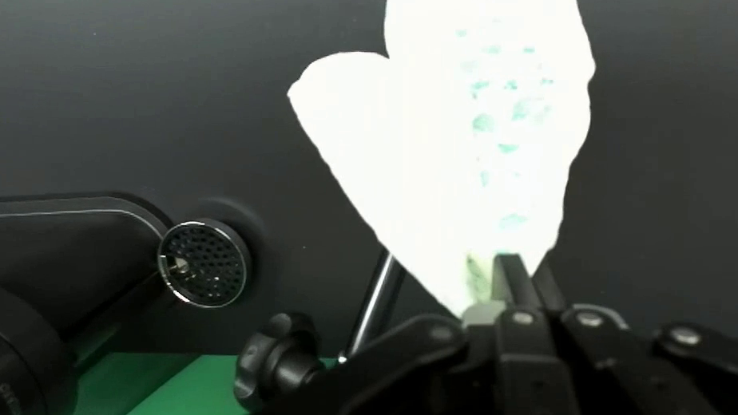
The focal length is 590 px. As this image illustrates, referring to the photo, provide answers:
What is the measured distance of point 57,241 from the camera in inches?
21.52

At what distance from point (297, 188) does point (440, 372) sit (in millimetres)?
464

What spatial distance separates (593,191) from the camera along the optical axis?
0.507 m

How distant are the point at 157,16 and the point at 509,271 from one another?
0.486m

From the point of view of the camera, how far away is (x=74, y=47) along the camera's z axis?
0.570 meters

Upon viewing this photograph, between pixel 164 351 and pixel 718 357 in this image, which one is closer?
pixel 718 357

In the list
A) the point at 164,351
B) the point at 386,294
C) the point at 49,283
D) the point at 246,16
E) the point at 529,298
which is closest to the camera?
the point at 529,298

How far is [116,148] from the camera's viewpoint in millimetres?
596

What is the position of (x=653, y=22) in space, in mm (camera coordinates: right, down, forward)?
(226, -147, 454)

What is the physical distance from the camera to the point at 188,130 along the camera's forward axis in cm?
57.2

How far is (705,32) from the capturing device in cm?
44.8

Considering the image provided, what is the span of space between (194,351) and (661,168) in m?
0.513

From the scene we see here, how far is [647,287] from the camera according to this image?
1.723 ft

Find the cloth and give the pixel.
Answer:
(439, 131)

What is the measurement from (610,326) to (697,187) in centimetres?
43.5

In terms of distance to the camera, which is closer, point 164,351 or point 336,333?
point 336,333

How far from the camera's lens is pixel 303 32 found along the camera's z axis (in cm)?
51.8

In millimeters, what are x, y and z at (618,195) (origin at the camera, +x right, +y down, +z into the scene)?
(221, -10, 504)
